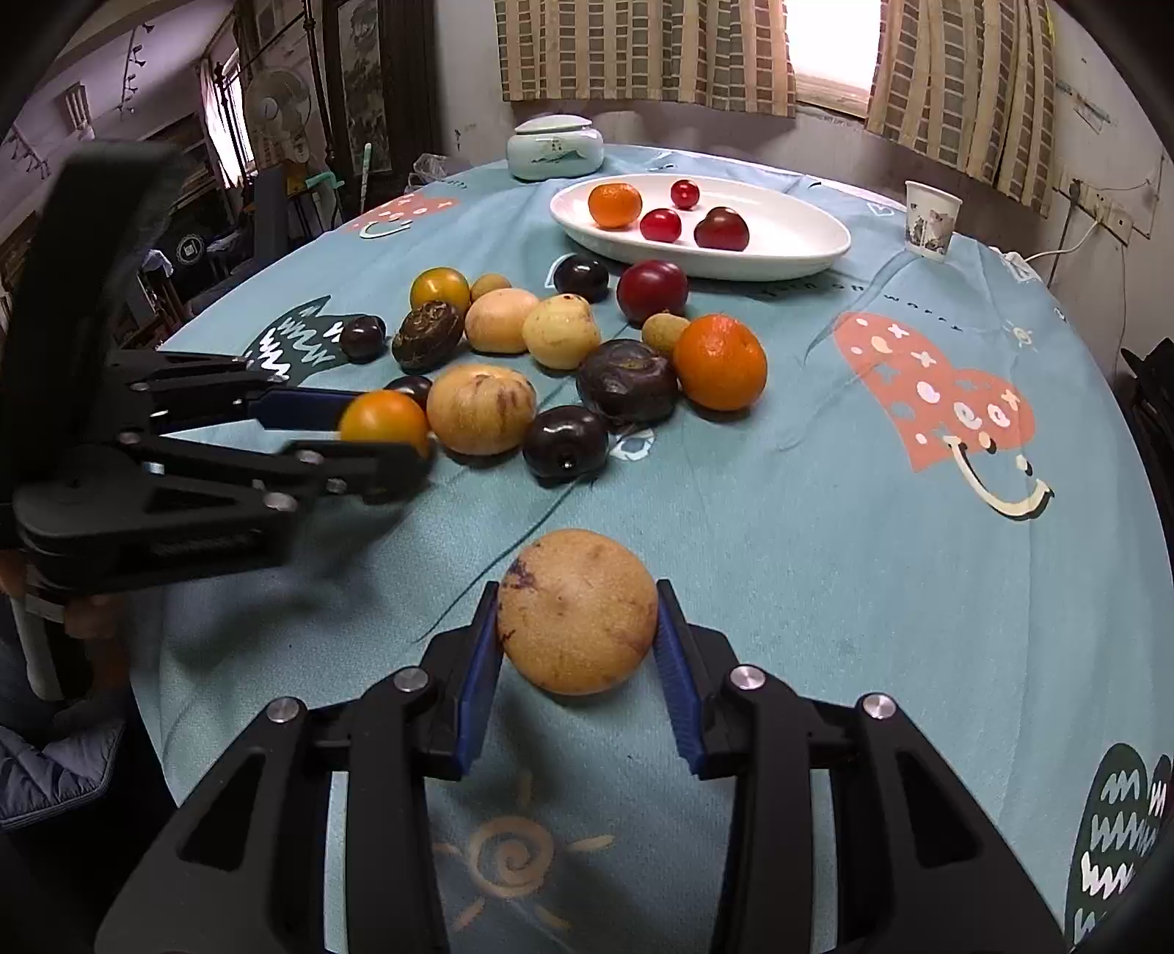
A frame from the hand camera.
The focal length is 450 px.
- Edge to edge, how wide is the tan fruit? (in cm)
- About 3.8 centimeters.
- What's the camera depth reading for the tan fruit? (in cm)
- About 9.8 centimeters.
